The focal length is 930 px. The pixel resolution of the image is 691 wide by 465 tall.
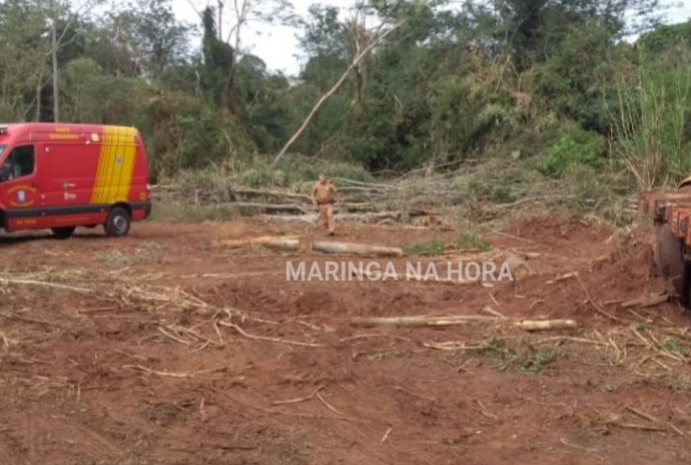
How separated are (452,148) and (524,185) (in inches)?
297

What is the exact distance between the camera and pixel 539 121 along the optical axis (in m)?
27.6

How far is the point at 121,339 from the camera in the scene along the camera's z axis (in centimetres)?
866

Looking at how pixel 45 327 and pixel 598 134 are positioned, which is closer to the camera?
pixel 45 327

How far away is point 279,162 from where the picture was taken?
2910 centimetres

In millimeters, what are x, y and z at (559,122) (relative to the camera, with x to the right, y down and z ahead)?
(6324, -3244, 27387)

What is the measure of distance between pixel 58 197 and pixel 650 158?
1181 cm

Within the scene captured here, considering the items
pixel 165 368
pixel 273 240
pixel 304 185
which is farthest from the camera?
pixel 304 185

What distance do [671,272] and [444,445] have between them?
5058mm

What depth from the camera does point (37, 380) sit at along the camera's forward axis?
282 inches

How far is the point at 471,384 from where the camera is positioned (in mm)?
7076

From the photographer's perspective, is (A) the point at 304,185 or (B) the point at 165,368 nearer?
(B) the point at 165,368

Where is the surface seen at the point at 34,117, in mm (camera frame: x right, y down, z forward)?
(-13208, -4874, 40330)

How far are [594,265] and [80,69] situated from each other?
105ft

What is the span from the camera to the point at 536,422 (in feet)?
20.3

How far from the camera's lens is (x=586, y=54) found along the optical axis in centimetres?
2897

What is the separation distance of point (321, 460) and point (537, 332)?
3.64 metres

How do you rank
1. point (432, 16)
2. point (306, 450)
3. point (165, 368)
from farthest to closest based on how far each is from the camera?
1. point (432, 16)
2. point (165, 368)
3. point (306, 450)

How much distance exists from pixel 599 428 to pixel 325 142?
28.5 m

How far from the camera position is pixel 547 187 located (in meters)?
21.6

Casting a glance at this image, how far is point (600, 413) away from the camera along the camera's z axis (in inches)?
248

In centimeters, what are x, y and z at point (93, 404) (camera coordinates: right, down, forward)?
(-176, 120, 660)

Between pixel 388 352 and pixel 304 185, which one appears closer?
pixel 388 352
